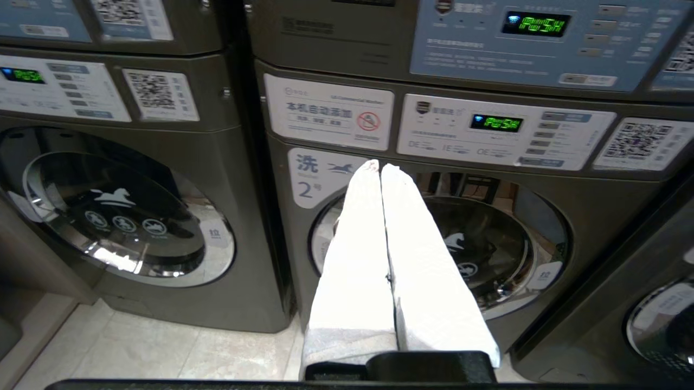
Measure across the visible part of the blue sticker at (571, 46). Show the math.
Real size: about 28.1 cm
Edges: (413, 46), (664, 46)
Size in pixels = 664 - 413 = 251 px
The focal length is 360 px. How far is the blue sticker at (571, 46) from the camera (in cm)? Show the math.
Distance = focal length * real size / size in pixels = 360 * 28.1 / 251 = 40.3 cm
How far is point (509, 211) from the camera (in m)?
0.634
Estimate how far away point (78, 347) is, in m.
1.180
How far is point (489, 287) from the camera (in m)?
0.816
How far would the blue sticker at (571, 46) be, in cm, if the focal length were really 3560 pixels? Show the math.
Distance = focal length * real size / size in pixels = 3560 * 28.1 / 251 = 398.5 cm
